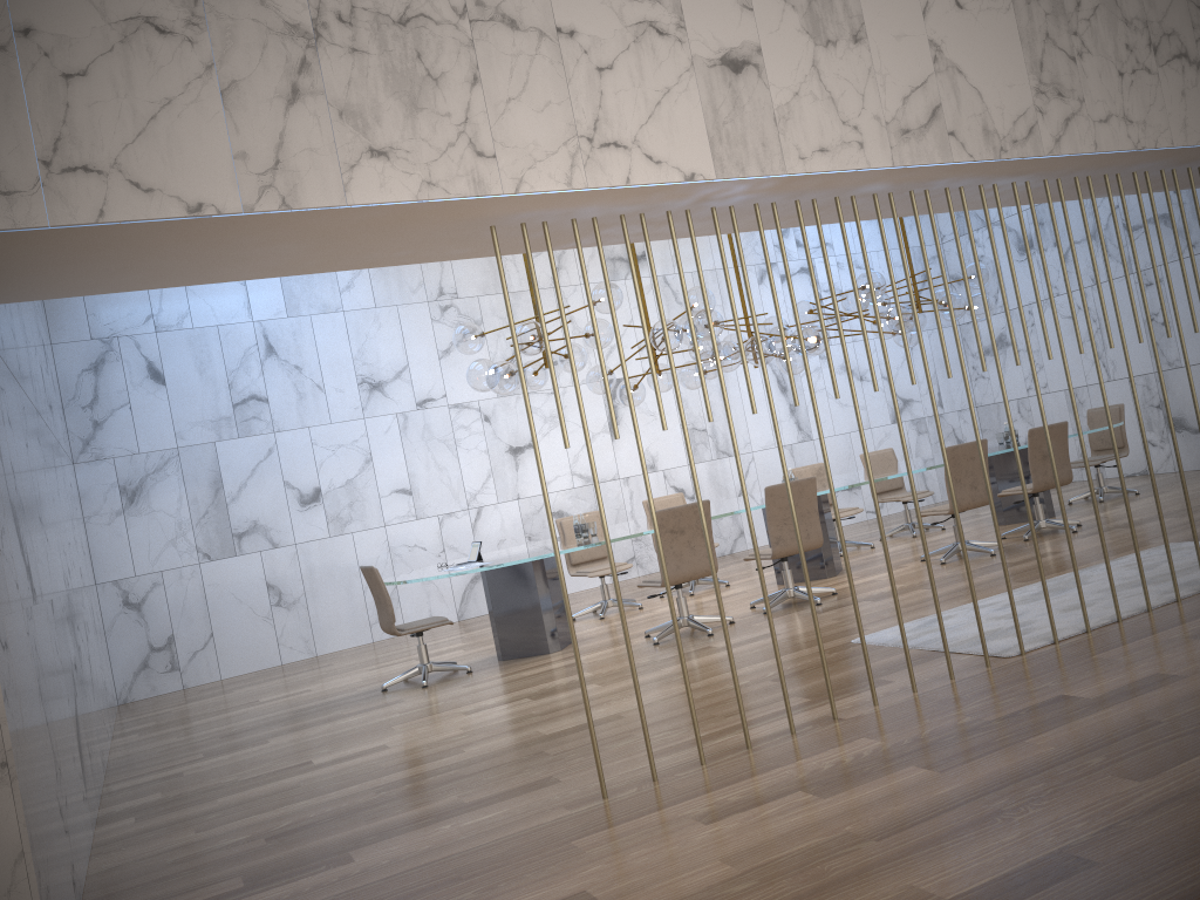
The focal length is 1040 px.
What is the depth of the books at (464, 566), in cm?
813.5
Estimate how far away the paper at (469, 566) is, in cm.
803.3
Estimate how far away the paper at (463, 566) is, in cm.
824.1
